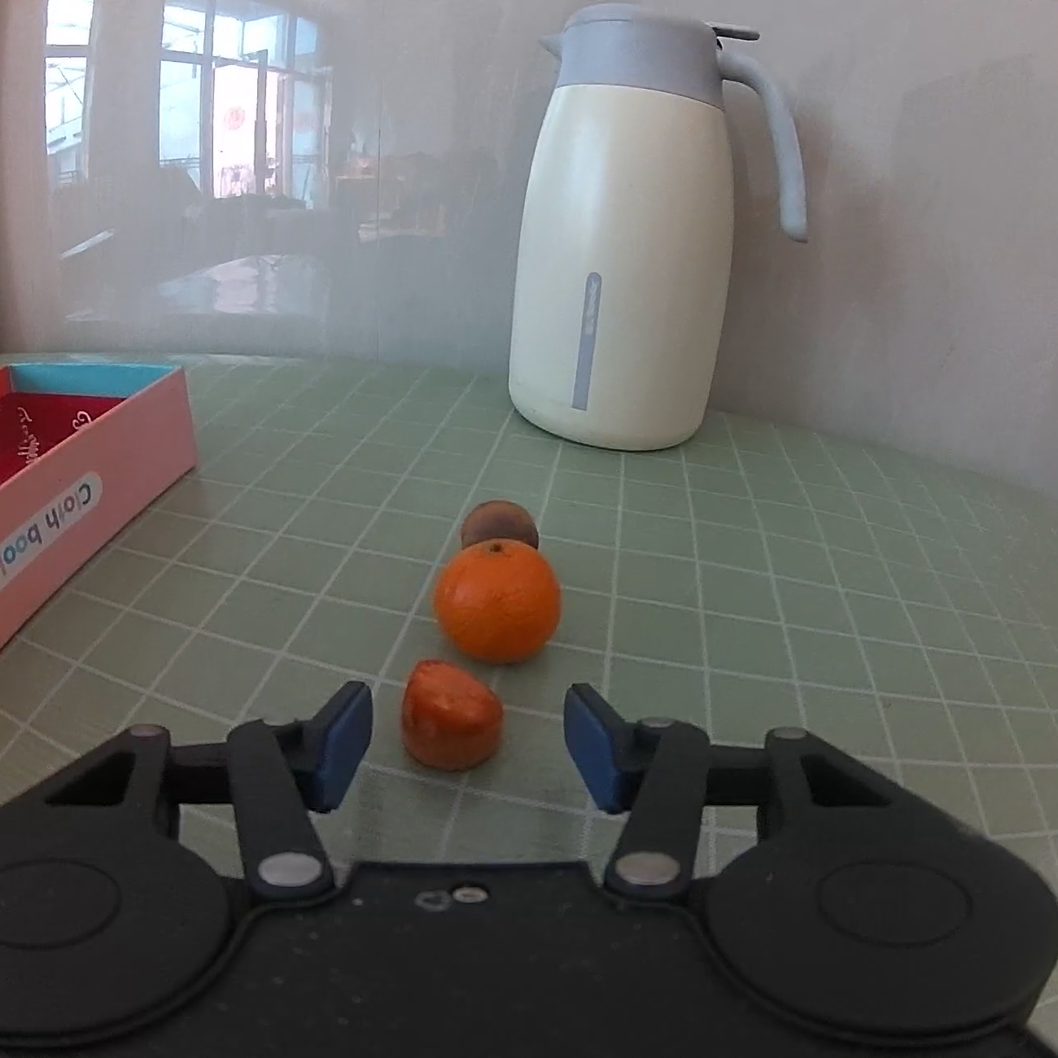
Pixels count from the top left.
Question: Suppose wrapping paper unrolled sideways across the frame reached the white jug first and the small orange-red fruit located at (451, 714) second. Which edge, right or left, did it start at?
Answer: right

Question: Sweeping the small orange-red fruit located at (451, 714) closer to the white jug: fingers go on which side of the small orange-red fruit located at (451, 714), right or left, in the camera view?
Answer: left

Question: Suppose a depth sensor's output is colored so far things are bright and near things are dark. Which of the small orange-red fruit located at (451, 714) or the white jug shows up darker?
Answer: the small orange-red fruit

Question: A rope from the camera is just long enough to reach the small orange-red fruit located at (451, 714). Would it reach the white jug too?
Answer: no

